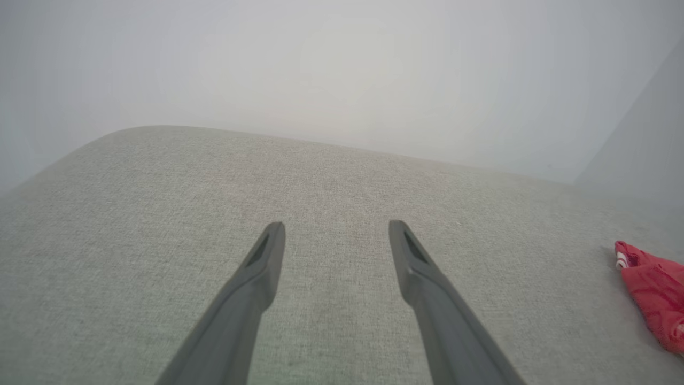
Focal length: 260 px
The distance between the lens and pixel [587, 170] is 65.1cm.
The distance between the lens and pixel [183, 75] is 52.5cm.
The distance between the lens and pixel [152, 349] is 14.2cm.
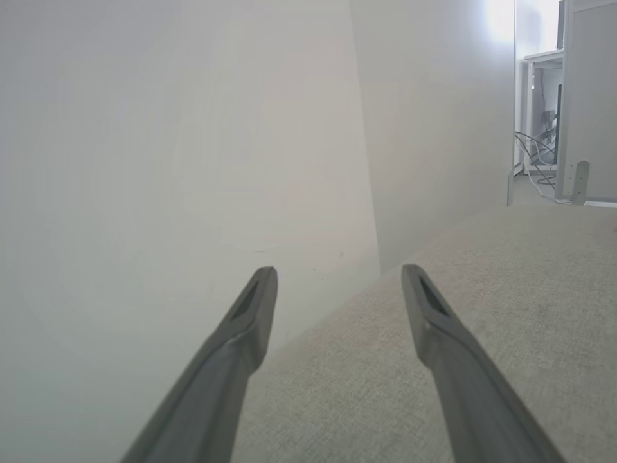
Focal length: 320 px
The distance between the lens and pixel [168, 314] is 35.6cm.
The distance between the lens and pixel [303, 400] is 19.8cm.
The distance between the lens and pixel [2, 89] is 24.3cm.
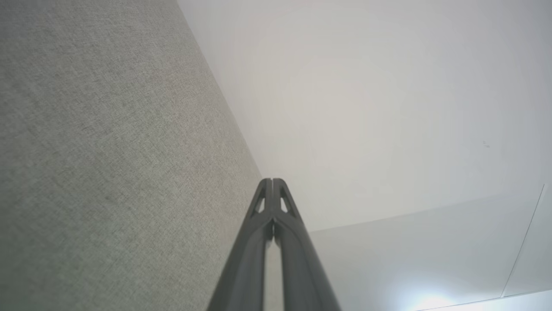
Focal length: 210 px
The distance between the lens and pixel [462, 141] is 56.9cm.
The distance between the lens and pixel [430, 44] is 44.7cm.
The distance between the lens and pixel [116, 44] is 19.1cm.
